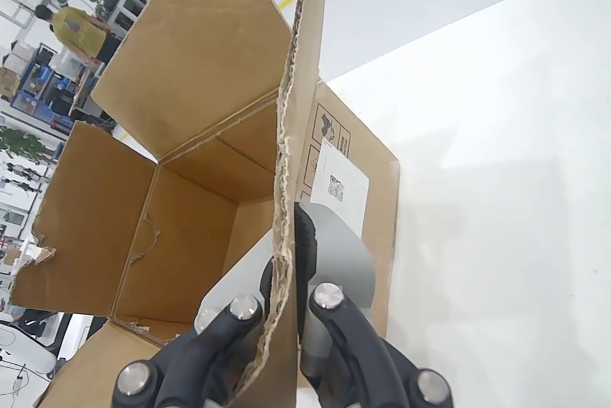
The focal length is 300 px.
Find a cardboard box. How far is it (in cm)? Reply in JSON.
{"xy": [209, 70], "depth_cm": 25.9}
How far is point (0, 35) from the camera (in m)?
4.349
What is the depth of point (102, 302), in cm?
34.6
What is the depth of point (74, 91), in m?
4.270
